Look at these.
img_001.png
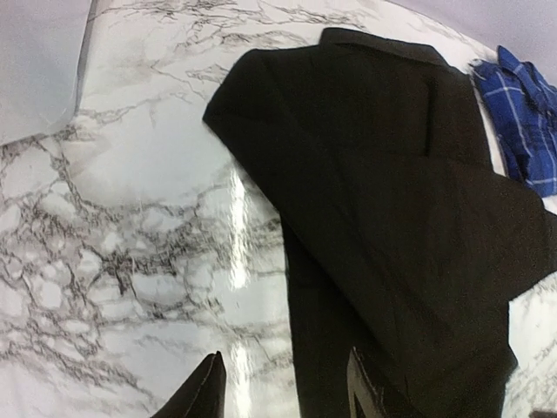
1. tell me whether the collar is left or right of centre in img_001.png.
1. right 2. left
1.
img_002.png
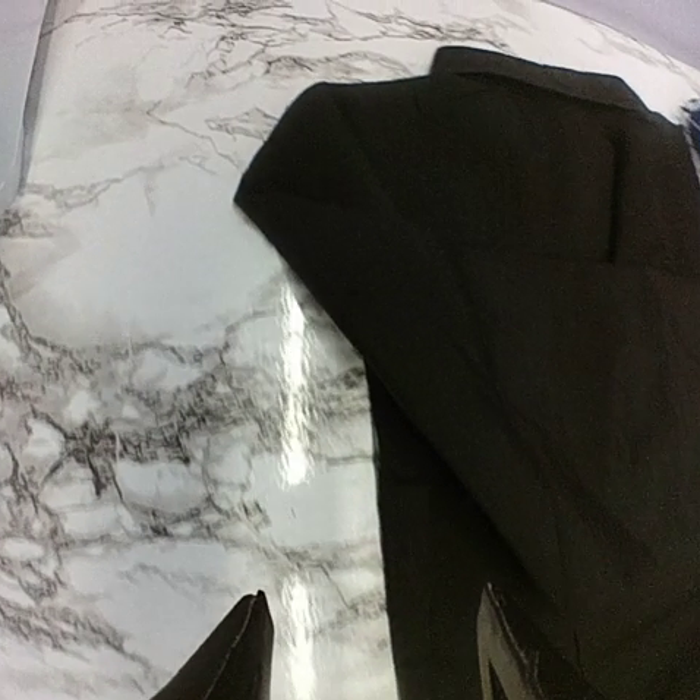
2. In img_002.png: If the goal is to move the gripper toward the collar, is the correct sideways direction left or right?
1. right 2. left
1.
